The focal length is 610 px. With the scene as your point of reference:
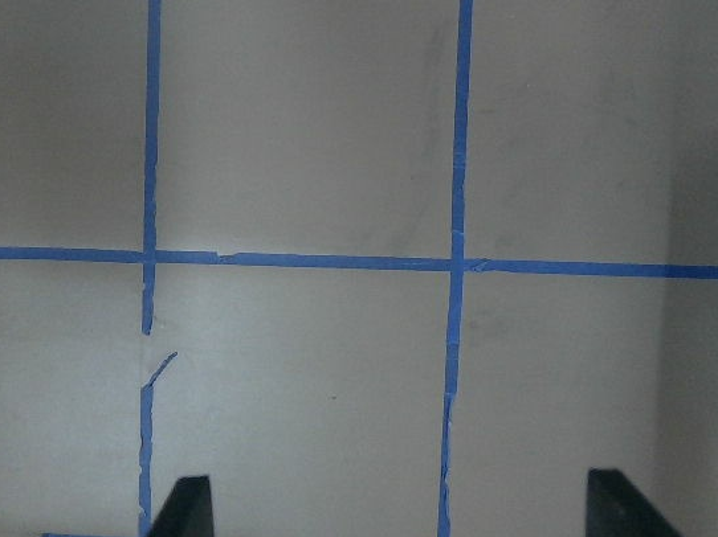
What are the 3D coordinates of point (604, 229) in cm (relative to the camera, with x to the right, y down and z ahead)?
(19.3, -3.1, 48.1)

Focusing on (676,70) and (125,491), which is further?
(125,491)

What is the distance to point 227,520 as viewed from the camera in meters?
0.506

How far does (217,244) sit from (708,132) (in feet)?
1.291

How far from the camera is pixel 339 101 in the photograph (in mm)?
479

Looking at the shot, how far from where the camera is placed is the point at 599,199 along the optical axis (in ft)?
1.572

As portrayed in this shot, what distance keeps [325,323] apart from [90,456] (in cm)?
22.5

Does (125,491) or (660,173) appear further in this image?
(125,491)

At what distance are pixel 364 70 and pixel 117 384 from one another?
0.323m

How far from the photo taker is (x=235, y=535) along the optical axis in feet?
1.663

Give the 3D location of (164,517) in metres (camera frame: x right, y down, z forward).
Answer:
(-0.039, 0.050, 0.124)

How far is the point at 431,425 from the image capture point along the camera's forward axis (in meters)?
0.495

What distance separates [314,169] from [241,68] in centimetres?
9.8

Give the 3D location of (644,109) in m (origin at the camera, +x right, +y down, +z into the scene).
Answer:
(0.221, -0.124, 0.473)

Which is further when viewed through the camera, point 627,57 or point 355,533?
point 355,533

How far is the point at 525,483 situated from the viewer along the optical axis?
496 mm

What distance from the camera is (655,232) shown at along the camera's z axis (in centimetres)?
48.0

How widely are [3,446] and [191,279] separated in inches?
8.41

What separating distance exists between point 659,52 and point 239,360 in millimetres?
409

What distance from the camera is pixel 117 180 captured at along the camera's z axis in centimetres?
48.9

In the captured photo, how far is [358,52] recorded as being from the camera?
1.563ft
